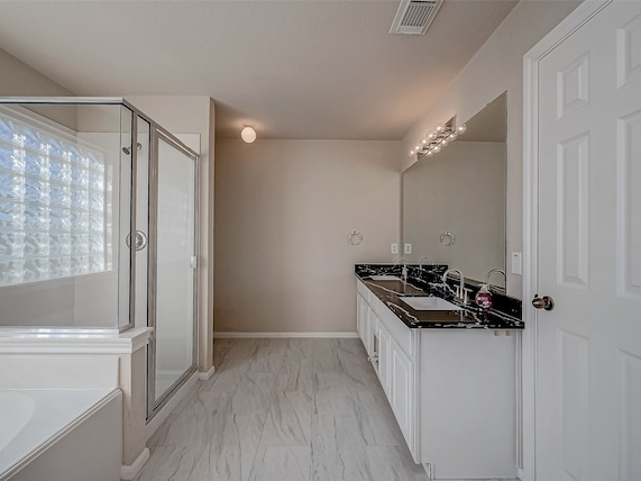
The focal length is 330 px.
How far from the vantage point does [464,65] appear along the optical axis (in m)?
2.39

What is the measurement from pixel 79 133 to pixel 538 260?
3006 millimetres

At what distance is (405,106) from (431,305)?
1.86 metres

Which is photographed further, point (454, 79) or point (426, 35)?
point (454, 79)

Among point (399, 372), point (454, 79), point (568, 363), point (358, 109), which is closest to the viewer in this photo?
point (568, 363)

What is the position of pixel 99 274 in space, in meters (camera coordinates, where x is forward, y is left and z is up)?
(2.20, 1.46, -0.23)

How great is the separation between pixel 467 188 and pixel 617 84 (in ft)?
4.00

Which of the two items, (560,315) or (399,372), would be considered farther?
(399,372)

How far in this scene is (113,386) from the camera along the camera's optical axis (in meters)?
1.72

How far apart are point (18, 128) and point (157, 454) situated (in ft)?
7.27

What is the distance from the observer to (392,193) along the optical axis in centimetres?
424

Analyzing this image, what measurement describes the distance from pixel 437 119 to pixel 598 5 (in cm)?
172

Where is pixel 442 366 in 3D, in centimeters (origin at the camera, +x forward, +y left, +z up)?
(170, -62, -64)

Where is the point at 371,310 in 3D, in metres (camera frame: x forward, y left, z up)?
(3.06, -0.46, -0.64)

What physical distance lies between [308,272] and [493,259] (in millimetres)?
2513

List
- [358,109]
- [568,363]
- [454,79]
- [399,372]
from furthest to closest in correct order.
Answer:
[358,109], [454,79], [399,372], [568,363]

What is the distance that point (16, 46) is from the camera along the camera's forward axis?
7.28 ft

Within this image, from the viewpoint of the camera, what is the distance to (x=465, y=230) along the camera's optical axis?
2.42 m

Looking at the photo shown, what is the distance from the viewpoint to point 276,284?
4218mm

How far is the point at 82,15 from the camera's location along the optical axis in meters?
1.90

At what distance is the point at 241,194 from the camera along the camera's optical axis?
13.8 ft

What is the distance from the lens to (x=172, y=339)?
2.66 meters

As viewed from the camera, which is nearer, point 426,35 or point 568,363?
point 568,363
